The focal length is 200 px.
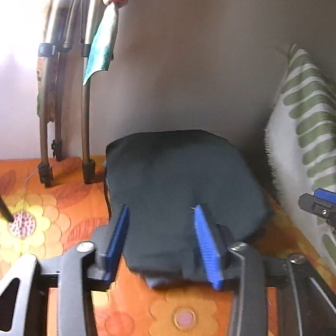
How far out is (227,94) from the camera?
0.470m

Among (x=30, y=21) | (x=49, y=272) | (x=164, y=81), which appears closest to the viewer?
(x=49, y=272)

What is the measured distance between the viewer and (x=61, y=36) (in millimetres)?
204

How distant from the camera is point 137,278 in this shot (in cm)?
24.7

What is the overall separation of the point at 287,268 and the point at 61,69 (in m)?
0.341

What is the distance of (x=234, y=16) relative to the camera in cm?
33.8

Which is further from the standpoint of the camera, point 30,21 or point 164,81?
point 164,81

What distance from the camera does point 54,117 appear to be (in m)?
0.313

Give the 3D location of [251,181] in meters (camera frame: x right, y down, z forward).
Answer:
(0.136, 0.024, 0.313)

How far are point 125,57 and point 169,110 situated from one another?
0.525 feet

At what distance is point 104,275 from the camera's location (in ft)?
0.230

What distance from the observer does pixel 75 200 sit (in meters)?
0.326

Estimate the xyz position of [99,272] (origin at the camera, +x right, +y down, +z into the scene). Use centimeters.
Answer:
(-2.7, 4.3, 7.1)

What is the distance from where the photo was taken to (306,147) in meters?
0.470

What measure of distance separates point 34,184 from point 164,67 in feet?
1.135

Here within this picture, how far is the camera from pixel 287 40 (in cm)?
41.8

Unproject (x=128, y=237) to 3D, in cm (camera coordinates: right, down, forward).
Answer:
(-5.2, 9.2, 25.2)

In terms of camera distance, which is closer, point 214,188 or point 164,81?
point 214,188

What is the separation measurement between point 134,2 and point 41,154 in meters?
0.311

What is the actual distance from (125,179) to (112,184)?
2.3 centimetres

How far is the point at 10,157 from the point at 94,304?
34.4 centimetres

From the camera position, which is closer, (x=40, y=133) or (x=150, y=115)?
(x=40, y=133)

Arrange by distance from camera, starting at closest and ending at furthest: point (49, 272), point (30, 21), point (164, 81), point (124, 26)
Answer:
point (49, 272) < point (30, 21) < point (124, 26) < point (164, 81)
